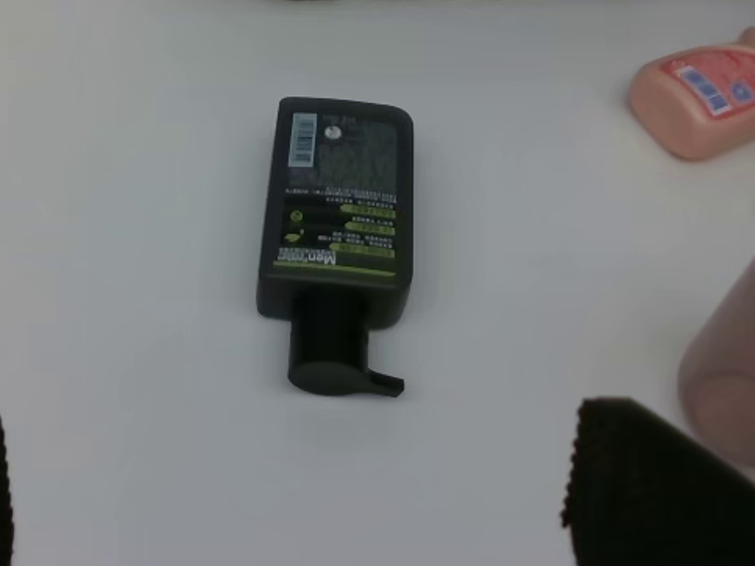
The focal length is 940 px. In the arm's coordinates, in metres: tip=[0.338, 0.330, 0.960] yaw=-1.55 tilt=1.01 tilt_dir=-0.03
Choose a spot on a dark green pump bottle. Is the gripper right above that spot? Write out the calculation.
Dark green pump bottle: at (337, 231)
Where the gripper would land: below the picture
Offset right in the picture ~ 0.046 m
Offset up in the picture ~ 0.170 m
Picture right, in the arm's axes = (cos(yaw), sin(yaw)) = (cos(-1.55), sin(-1.55)) = (0.021, -1.000)
Picture up, in the arm's axes = (-sin(yaw), cos(yaw)) = (1.000, 0.021)
Move = offset right * picture right + offset up * picture up = 0.046 * (0.021, -1.000) + 0.170 * (1.000, 0.021) = (0.171, -0.042) m
New position = tip + move = (0.338, 0.330) + (0.171, -0.042) = (0.509, 0.288) m
Distance to move = sqrt(0.171**2 + (-0.042)**2) = 0.176 m
Lined up (within 0.02 m)? 0.176 >= 0.02, so no
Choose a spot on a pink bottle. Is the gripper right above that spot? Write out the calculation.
Pink bottle: at (699, 102)
Where the gripper would land: below the picture
Offset right in the picture ~ 0.218 m
Offset up in the picture ~ 0.244 m
Picture right, in the arm's axes = (cos(yaw), sin(yaw)) = (cos(-1.55), sin(-1.55)) = (0.021, -1.000)
Picture up, in the arm's axes = (-sin(yaw), cos(yaw)) = (1.000, 0.021)
Move = offset right * picture right + offset up * picture up = 0.218 * (0.021, -1.000) + 0.244 * (1.000, 0.021) = (0.249, -0.213) m
New position = tip + move = (0.338, 0.330) + (0.249, -0.213) = (0.587, 0.117) m
Distance to move = sqrt(0.249**2 + (-0.213)**2) = 0.328 m
Lined up (within 0.02 m)? 0.328 >= 0.02, so no
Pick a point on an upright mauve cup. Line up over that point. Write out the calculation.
Upright mauve cup: at (724, 362)
Where the gripper would land: below the picture
Offset right in the picture ~ 0.185 m
Offset up in the picture ~ 0.106 m
Picture right, in the arm's axes = (cos(yaw), sin(yaw)) = (cos(-1.55), sin(-1.55)) = (0.021, -1.000)
Picture up, in the arm's axes = (-sin(yaw), cos(yaw)) = (1.000, 0.021)
Move = offset right * picture right + offset up * picture up = 0.185 * (0.021, -1.000) + 0.106 * (1.000, 0.021) = (0.110, -0.183) m
New position = tip + move = (0.338, 0.330) + (0.110, -0.183) = (0.448, 0.147) m
Distance to move = sqrt(0.110**2 + (-0.183)**2) = 0.214 m
Lined up to begin with (within 0.02 m)? 0.214 >= 0.02, so no
